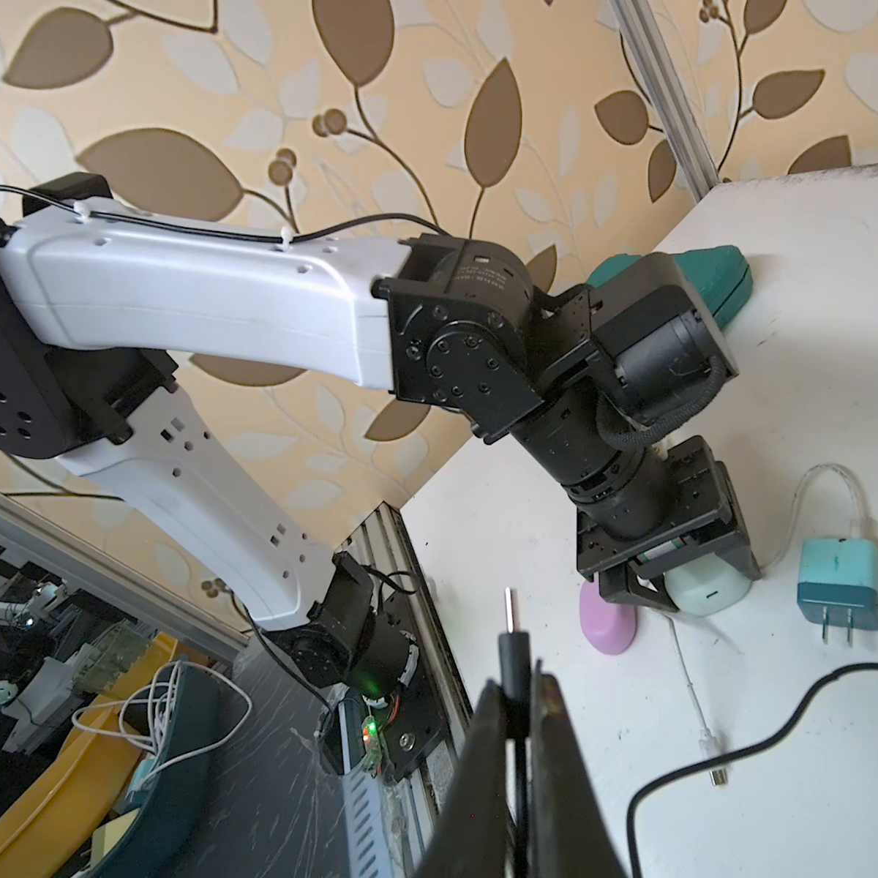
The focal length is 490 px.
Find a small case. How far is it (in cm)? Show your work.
Location: (707, 591)
Edge pixels: (673, 600), (740, 571)
Span in pixels = sqrt((740 - 673)**2 + (600 - 571)**2) = 73 px
Actual span ~ 4.9 cm
Distance = focal length * actual span / span in pixels = 490 * 4.9 / 73 = 32.9 cm
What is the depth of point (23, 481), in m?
0.606
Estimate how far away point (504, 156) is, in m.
0.703
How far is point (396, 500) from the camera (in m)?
0.785
